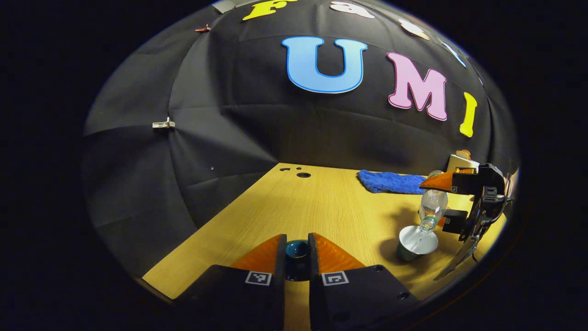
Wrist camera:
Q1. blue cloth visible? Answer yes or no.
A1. Yes

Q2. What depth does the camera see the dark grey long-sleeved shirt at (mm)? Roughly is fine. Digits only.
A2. No dark grey long-sleeved shirt in this image

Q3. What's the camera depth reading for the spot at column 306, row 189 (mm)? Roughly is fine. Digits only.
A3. 446

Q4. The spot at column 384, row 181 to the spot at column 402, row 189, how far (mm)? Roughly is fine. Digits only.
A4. 77

